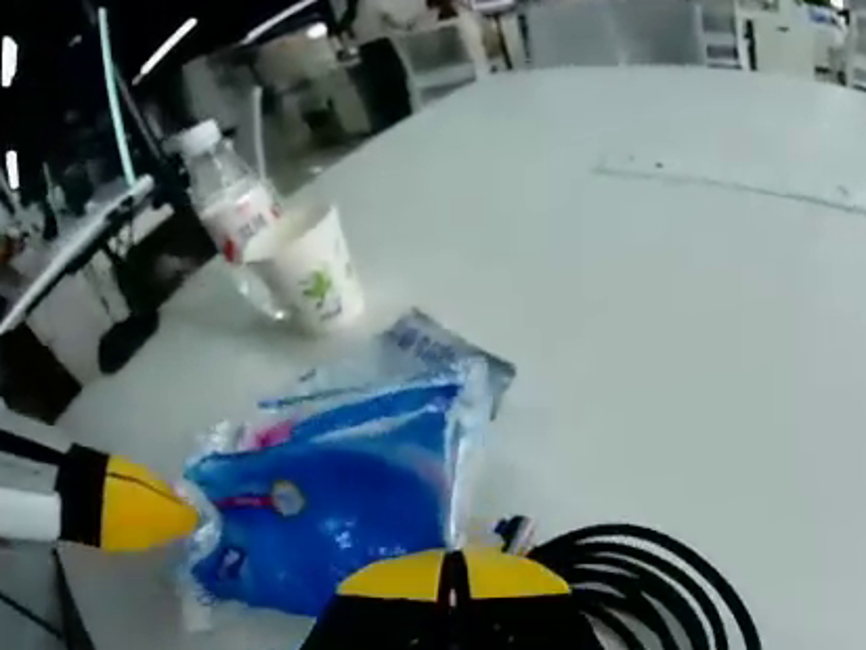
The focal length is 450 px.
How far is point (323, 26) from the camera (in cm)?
344.0
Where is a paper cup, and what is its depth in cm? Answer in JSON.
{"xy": [298, 256], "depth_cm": 27.7}
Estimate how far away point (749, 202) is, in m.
0.295
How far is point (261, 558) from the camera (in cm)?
15.9
